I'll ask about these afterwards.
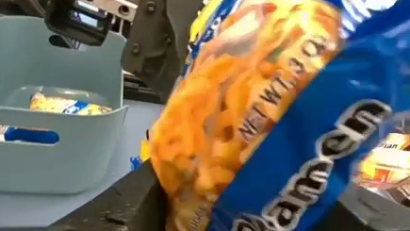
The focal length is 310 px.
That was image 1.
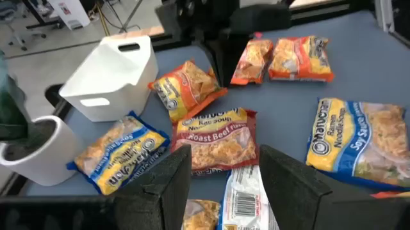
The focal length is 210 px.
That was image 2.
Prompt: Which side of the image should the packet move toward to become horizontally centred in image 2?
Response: Right

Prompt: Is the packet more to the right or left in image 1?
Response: Right

